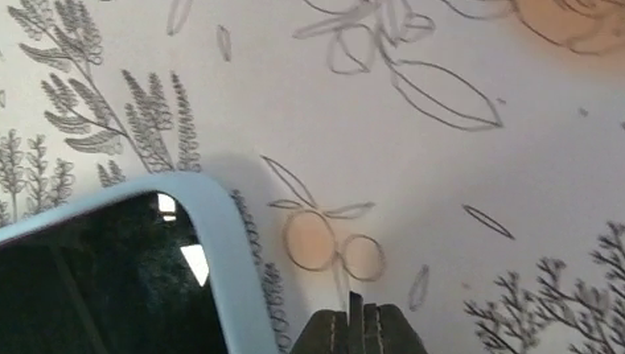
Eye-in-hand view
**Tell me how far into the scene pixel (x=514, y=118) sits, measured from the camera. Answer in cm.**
8.9 cm.

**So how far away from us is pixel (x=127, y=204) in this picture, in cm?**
11.8 cm.

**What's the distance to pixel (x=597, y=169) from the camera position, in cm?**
8.4 cm.

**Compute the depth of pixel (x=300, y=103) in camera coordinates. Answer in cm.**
10.7 cm.

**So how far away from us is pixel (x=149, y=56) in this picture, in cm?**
12.2 cm.

